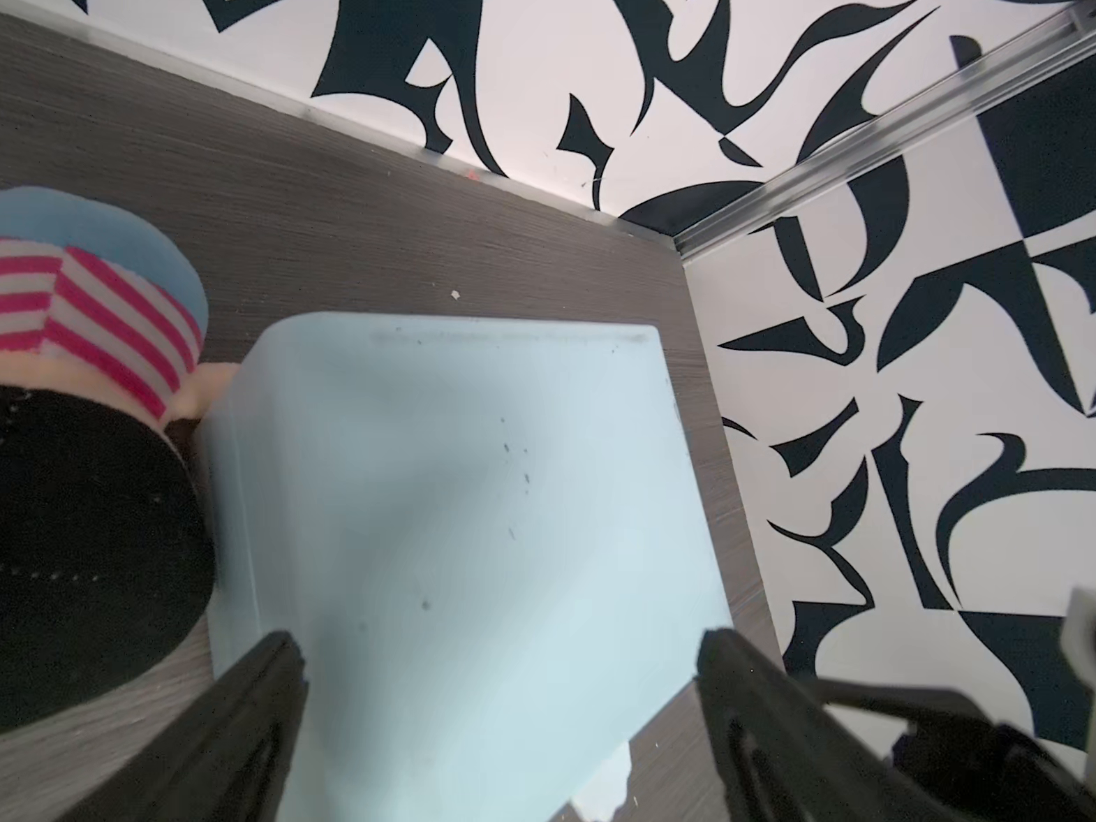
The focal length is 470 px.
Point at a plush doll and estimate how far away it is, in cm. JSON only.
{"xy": [12, 556], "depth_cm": 11.6}
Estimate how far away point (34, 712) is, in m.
0.126
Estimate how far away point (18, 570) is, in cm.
11.6
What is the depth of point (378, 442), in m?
0.111
